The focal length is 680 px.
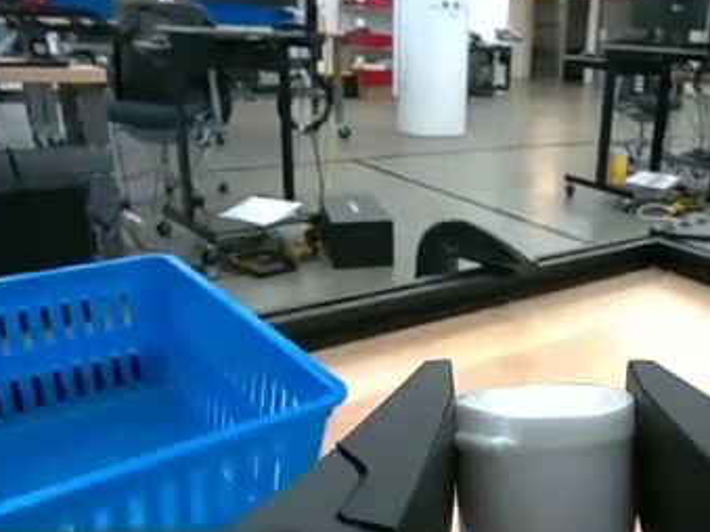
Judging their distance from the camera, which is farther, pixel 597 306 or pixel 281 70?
pixel 281 70

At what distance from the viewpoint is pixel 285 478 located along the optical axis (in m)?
0.188

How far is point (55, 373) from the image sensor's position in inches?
11.48

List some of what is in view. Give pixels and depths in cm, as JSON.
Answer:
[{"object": "blue basket", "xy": [38, 401], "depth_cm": 29.1}, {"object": "red paint bottle", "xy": [539, 497], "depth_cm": 8.3}]

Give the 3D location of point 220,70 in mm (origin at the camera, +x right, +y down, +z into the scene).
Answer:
(-588, -889, 3245)

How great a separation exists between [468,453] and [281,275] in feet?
9.819

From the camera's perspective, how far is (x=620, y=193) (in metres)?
4.002

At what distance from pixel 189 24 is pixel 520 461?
3211 mm

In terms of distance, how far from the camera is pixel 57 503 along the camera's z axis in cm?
15.4

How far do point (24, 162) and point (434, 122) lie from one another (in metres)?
4.022

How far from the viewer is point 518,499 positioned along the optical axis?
0.083 meters

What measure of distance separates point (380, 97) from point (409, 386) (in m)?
6.347

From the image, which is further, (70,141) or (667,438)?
(70,141)

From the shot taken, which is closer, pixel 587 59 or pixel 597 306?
pixel 597 306

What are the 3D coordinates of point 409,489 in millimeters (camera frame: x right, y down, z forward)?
(5, 22, 65)

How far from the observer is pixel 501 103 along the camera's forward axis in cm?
603.4

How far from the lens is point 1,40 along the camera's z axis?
2.872m

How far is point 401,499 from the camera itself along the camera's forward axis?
0.063 metres
